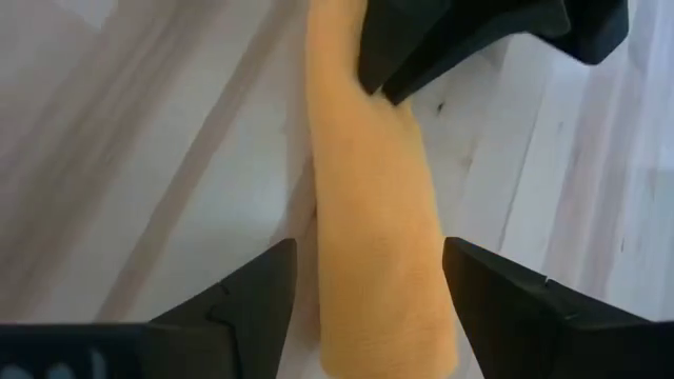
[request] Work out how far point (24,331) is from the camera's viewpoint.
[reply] 3.5 cm.
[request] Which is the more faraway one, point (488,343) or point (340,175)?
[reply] Point (340,175).
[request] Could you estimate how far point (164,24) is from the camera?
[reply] 12.5 cm.
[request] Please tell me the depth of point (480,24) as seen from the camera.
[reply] 12.1 cm.
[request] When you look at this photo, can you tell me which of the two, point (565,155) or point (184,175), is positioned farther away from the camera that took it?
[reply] Point (565,155).
